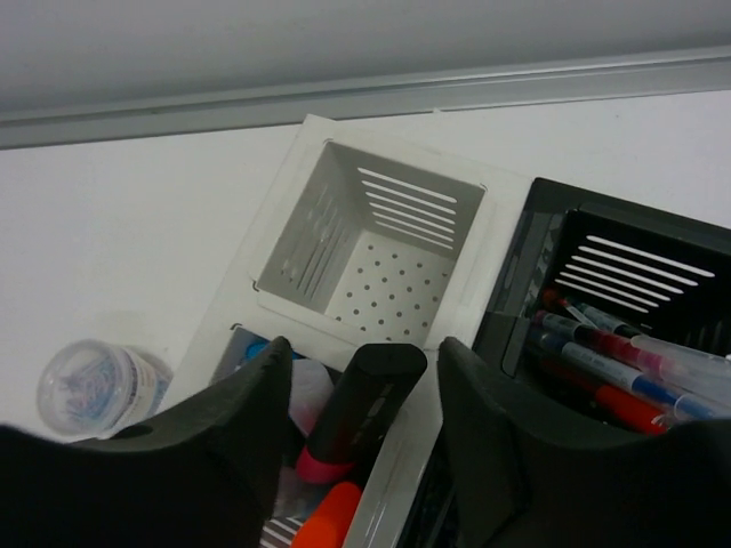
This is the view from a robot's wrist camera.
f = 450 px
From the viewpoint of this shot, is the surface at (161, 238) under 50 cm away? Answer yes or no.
yes
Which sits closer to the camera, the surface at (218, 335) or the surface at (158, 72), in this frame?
Looks like the surface at (218, 335).
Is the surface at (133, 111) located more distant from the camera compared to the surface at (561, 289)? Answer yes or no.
yes
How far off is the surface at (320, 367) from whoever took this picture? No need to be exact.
It's 17 cm away.
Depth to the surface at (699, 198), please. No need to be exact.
It's roughly 30 cm from the lens.
